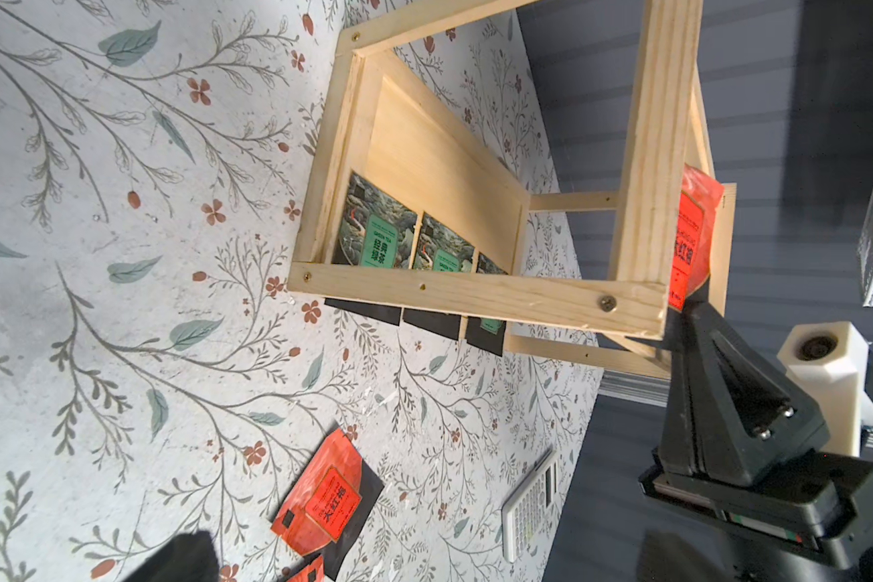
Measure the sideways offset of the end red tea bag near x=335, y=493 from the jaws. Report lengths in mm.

About 67 millimetres to the left.

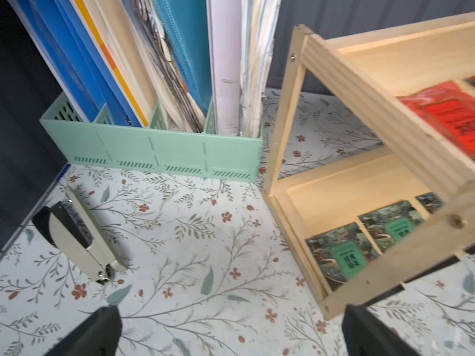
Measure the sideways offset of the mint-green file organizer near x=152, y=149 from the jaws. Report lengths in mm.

About 116 millimetres to the left.

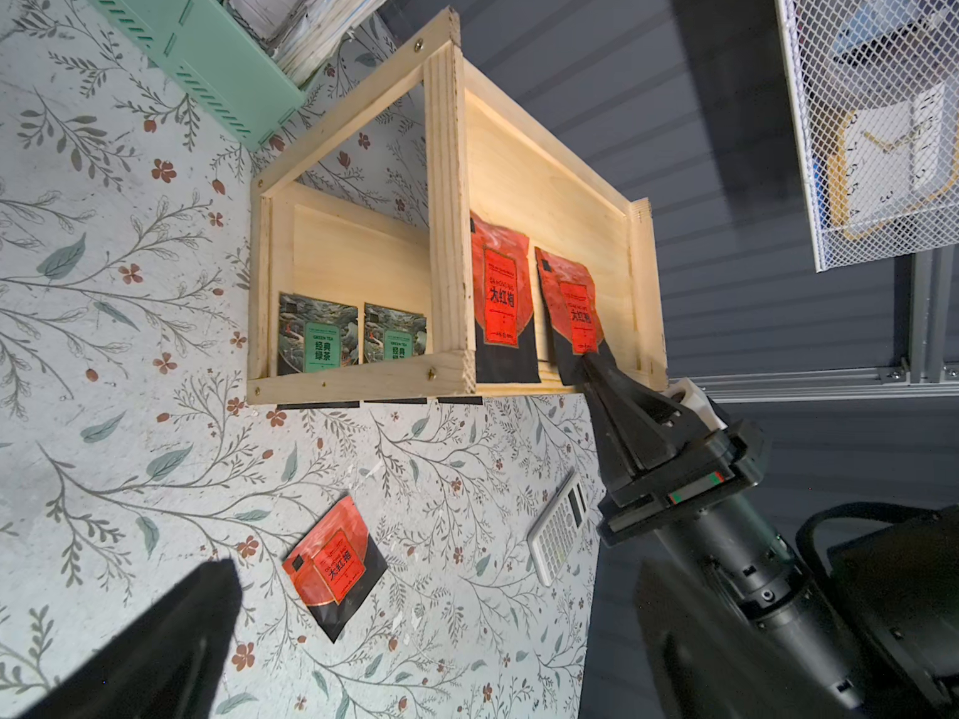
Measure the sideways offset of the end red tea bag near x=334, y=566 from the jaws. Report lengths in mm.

About 87 millimetres to the left.

